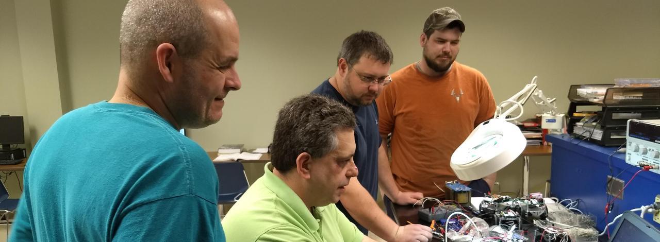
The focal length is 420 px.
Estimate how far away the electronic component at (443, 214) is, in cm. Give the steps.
Edge pixels: (418, 217), (462, 209)
Real span ≈ 19.0 cm
Span in the image = √((462 - 418)² + (217 - 209)²) = 45 px
Distance = focal length · real span / span in the image = 420 · 19.0 / 45 = 177.3 cm
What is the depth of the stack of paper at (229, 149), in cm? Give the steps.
Edge pixels: (217, 149), (243, 148)
Real span ≈ 25.3 cm
Span in the image = √((243 - 217)² + (149 - 148)²) = 26 px
Distance = focal length · real span / span in the image = 420 · 25.3 / 26 = 408.7 cm
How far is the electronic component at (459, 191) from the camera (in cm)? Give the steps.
Edge pixels: (444, 185), (470, 199)
Real span ≈ 13.4 cm
Span in the image = √((470 - 444)² + (199 - 185)²) = 30 px
Distance = focal length · real span / span in the image = 420 · 13.4 / 30 = 187.6 cm
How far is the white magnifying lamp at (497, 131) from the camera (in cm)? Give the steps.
Edge pixels: (450, 166), (537, 79)
Real span ≈ 38.1 cm
Span in the image = √((537 - 450)² + (166 - 79)²) = 123 px
Distance = focal length · real span / span in the image = 420 · 38.1 / 123 = 130.1 cm
